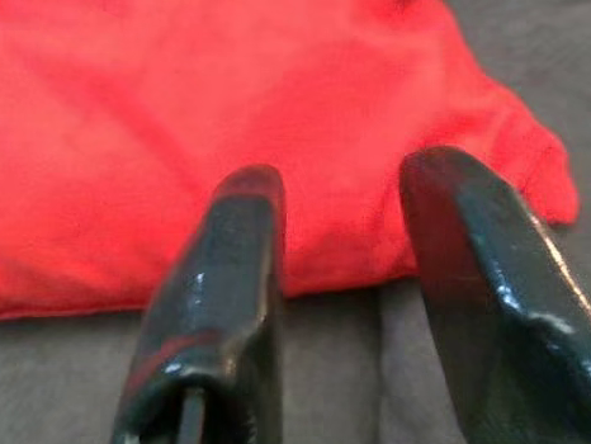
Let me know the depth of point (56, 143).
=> Point (56, 143) sits about 0.236 metres away.
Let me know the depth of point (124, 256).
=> Point (124, 256) sits about 0.231 metres away.
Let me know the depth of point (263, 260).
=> Point (263, 260) sits about 0.063 metres away.
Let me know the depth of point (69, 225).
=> Point (69, 225) sits about 0.229 metres away.
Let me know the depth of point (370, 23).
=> Point (370, 23) sits about 0.260 metres away.
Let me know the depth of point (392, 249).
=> Point (392, 249) sits about 0.230 metres away.
